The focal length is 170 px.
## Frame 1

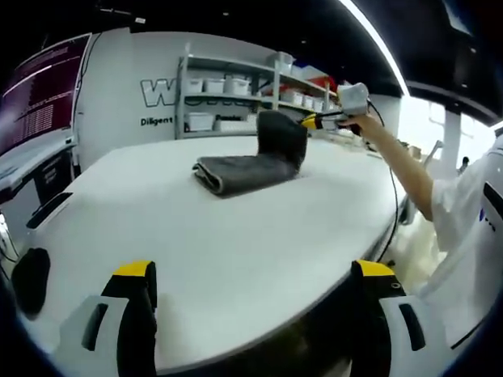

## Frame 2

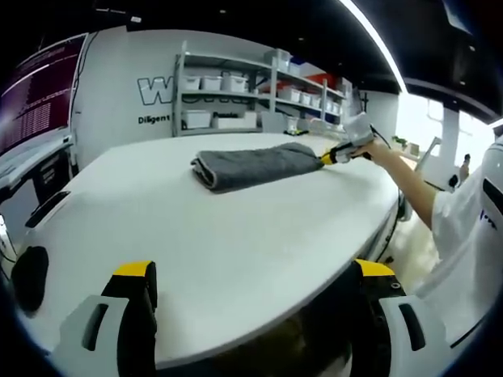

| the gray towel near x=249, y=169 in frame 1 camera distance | 33.9 cm |
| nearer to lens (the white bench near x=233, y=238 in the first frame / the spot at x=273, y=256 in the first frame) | the spot at x=273, y=256 in the first frame |
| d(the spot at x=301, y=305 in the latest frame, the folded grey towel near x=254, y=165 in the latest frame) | 27.5 cm |
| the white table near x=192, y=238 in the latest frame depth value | 18.1 cm |
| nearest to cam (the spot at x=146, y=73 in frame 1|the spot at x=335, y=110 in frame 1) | the spot at x=335, y=110 in frame 1 |
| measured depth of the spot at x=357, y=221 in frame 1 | 22.9 cm |
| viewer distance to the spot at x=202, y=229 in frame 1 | 20.3 cm |
